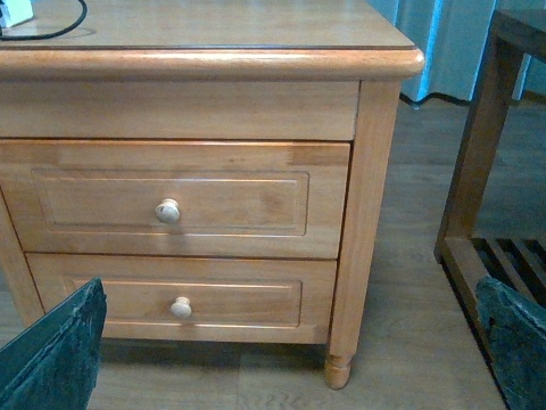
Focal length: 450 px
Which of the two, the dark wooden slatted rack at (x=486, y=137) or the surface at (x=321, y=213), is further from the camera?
The dark wooden slatted rack at (x=486, y=137)
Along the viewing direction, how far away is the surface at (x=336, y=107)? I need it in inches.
Approx. 16.8 in
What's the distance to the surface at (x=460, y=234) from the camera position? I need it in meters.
Approx. 0.885 m
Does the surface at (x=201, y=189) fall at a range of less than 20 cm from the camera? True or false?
False
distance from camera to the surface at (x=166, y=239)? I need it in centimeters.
Approx. 51.6 cm
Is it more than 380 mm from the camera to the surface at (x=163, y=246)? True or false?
True
